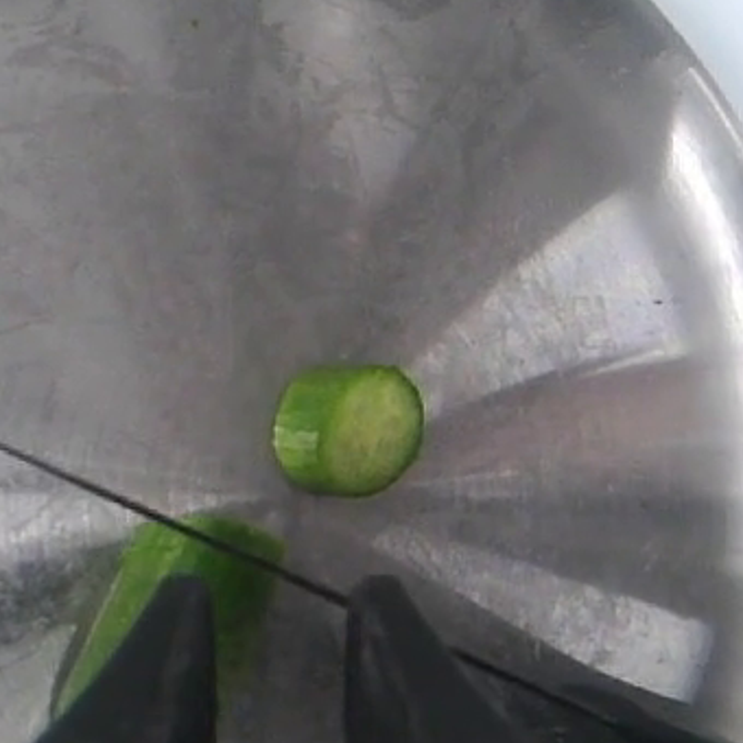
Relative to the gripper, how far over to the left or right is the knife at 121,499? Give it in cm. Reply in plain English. The arm's lateral step to align the jaws with the knife at 121,499 is 2.5 centimeters to the left.
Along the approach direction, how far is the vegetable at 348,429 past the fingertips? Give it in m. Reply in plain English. Moving straight along its axis, the tool tip reaches the level of the vegetable at 348,429 after 0.061 meters.
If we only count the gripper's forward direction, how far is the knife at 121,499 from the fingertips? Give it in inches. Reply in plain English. The along-axis distance from the fingertips to the knife at 121,499 works out to 2.0 inches.
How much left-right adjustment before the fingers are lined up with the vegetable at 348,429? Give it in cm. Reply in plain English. Centering the tool tip on the vegetable at 348,429 calls for a sideways translation of 1.2 centimeters to the right.
